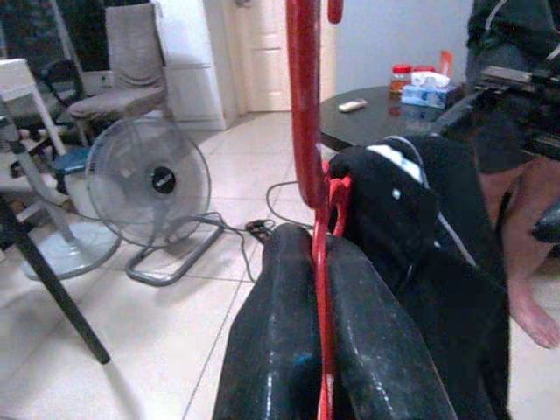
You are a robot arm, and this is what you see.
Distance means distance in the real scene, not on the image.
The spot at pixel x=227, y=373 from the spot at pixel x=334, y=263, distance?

approx. 3 centimeters

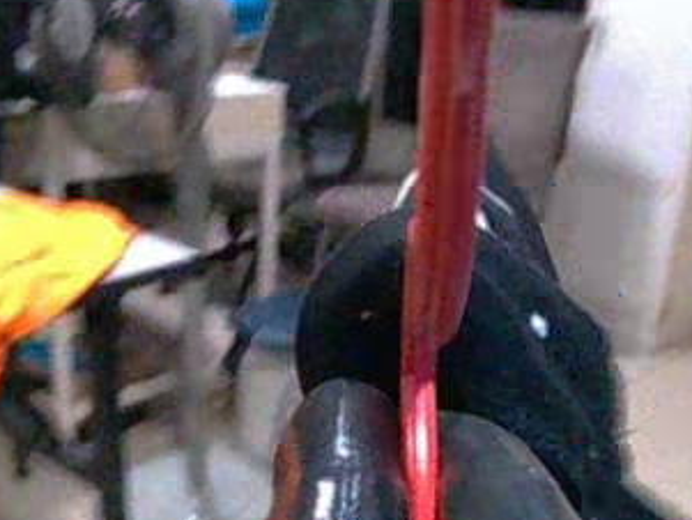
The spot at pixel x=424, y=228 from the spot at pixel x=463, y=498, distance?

approx. 2 centimeters

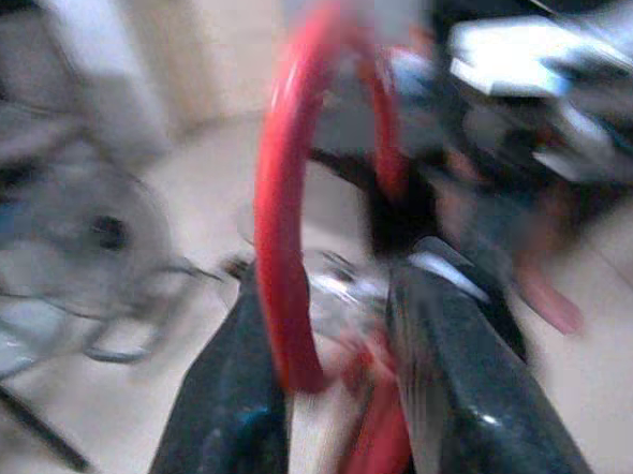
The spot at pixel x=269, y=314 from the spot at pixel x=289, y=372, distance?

approx. 1 centimeter

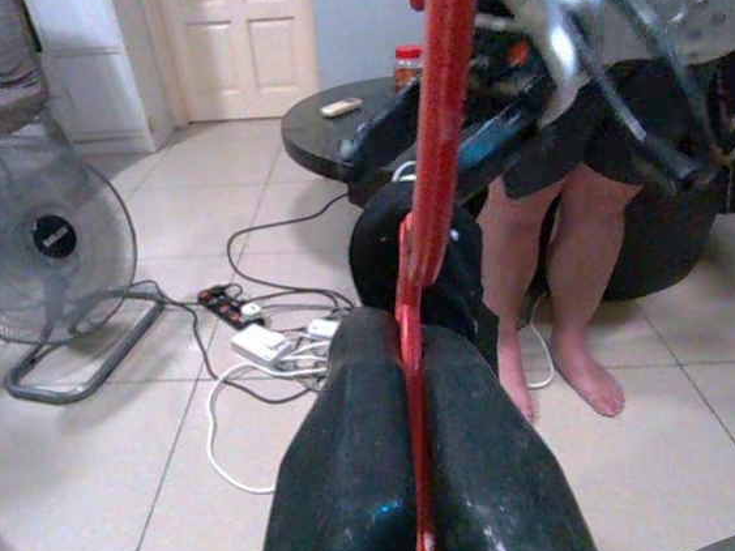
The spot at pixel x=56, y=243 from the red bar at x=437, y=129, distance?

approx. 120 centimeters

